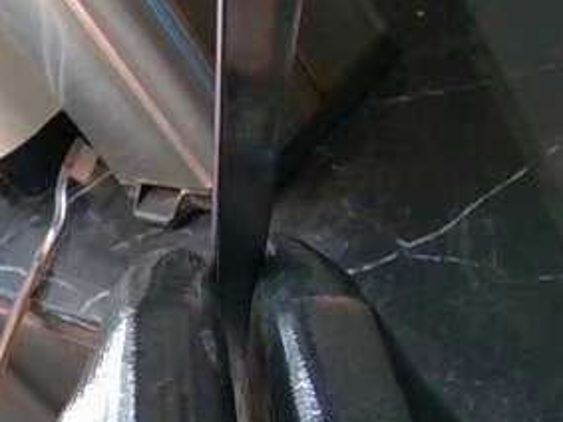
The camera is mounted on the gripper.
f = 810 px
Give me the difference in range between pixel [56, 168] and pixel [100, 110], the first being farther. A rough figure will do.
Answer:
115 millimetres
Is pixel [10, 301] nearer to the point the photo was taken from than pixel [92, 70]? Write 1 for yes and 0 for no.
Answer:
0
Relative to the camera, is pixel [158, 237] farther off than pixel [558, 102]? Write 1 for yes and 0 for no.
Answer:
1
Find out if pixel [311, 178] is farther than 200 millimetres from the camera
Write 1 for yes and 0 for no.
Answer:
1
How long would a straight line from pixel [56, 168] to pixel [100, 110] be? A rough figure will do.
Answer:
127 millimetres
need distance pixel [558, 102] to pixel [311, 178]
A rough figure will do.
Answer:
86 millimetres
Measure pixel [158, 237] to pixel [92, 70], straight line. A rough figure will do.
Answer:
73 millimetres
